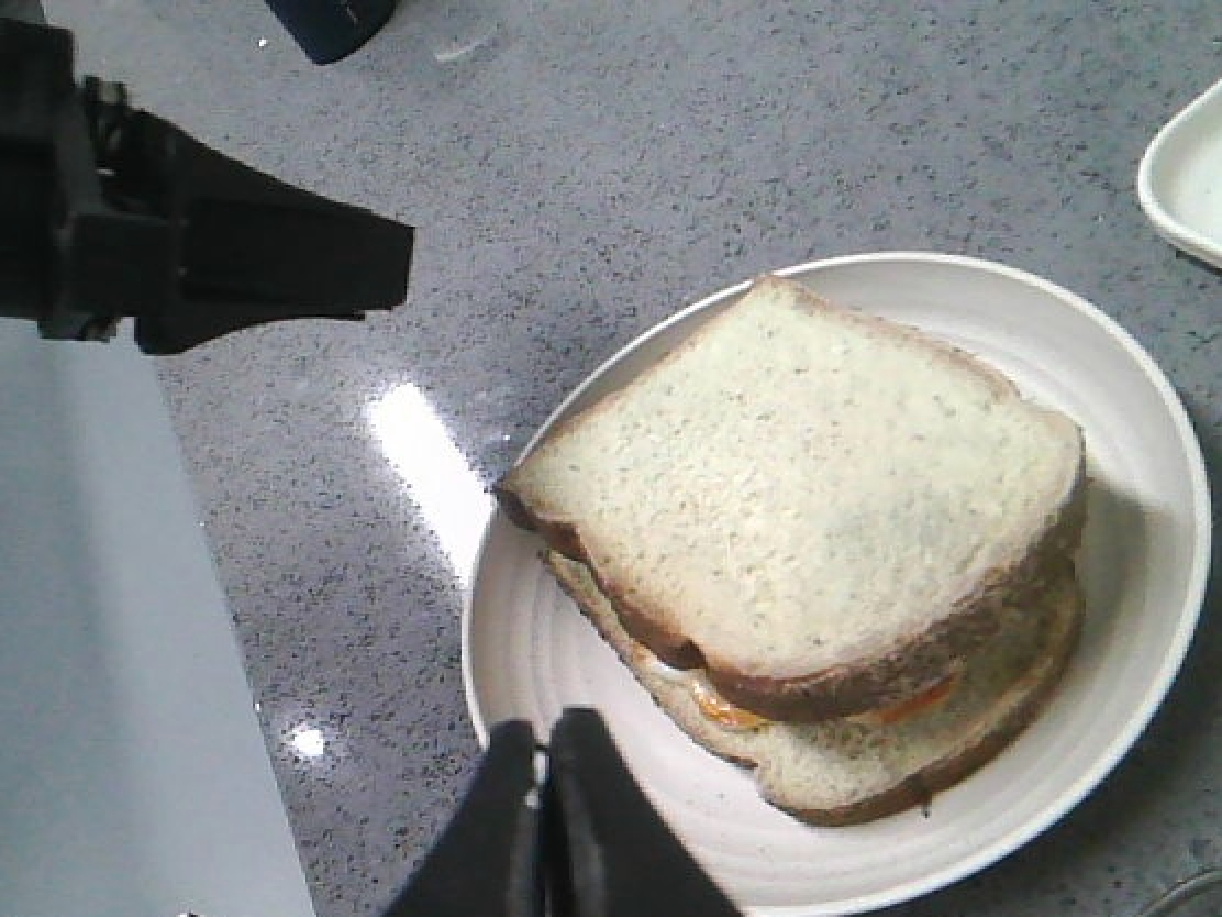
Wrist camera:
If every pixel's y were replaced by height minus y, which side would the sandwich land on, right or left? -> Right
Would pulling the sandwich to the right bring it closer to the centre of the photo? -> No
